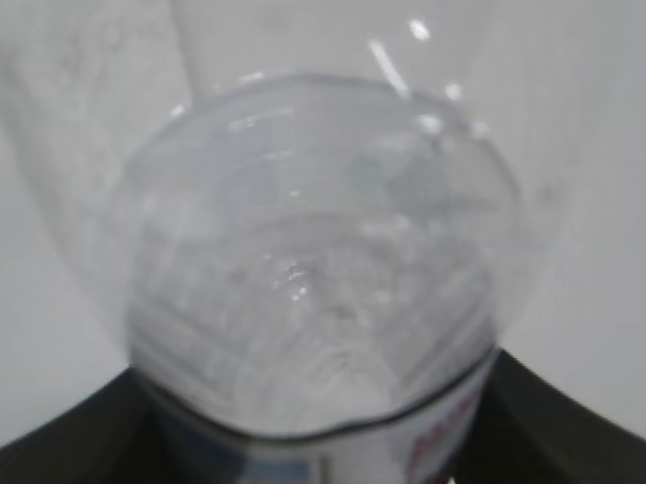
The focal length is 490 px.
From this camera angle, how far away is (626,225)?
0.266 m

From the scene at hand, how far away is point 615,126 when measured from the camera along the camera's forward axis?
0.279 metres

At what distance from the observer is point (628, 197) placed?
0.265m

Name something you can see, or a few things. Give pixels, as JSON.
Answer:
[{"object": "clear bottle", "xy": [313, 273]}]
